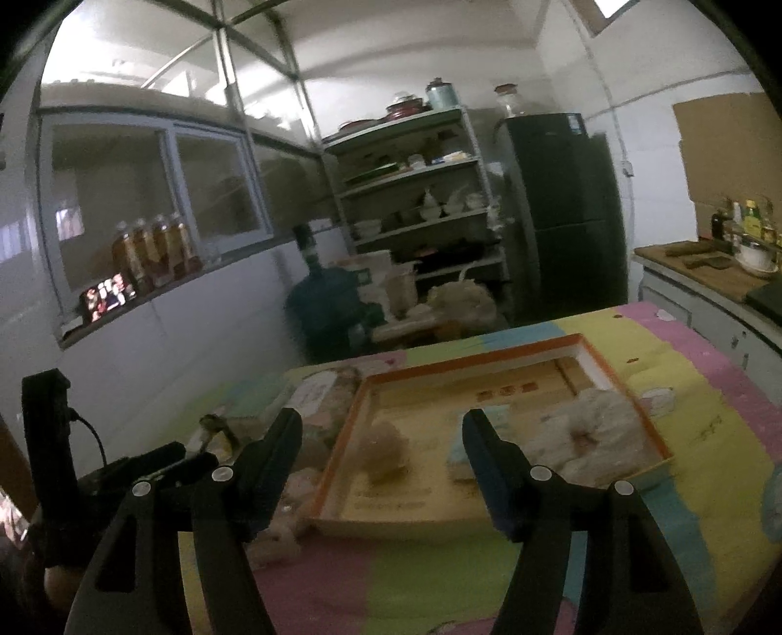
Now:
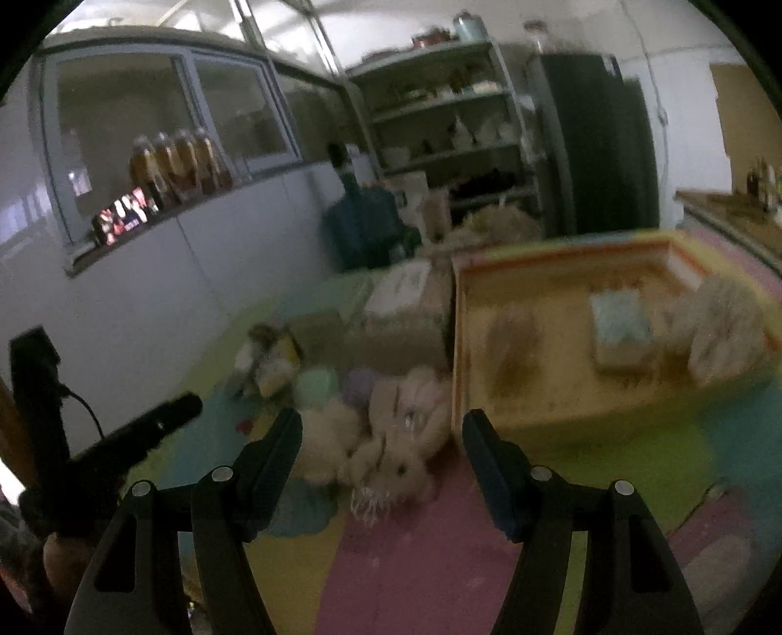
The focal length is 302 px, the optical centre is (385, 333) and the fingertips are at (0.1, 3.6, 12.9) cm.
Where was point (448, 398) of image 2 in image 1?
[315, 495]
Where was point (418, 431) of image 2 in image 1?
[292, 514]
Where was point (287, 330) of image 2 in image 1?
[225, 424]
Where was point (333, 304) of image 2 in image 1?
[260, 404]
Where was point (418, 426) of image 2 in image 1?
[292, 511]
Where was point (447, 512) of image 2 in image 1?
[305, 572]
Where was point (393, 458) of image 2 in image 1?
[269, 531]
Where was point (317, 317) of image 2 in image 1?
[244, 418]
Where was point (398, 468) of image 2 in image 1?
[272, 538]
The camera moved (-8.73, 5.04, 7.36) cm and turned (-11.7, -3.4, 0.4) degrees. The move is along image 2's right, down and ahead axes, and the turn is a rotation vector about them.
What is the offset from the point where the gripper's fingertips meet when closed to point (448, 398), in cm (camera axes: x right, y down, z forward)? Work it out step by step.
Same point in image 1: (315, 495)
Lens distortion: too large to triangulate
Estimated depth ≈ 19.1 cm
Right of the camera ≈ 4.1 cm
Down from the camera ≈ 4.3 cm
Offset = (right, down, depth) - fingertips = (4.1, 4.3, 19.1) - (0.1, 3.6, 12.9) = (4.0, 0.7, 6.2) cm
Would the fingertips close on that exact spot? no
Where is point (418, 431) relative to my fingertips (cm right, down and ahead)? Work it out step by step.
Same point in image 1: (292, 514)
Lens distortion: too large to triangulate
Estimated depth ≈ 17.9 cm
Right of the camera ≈ 2.1 cm
Down from the camera ≈ 6.0 cm
Offset = (right, down, depth) - fingertips = (2.1, 6.0, 17.9) - (0.1, 3.6, 12.9) = (2.0, 2.4, 5.0) cm
Would the fingertips close on that exact spot? no
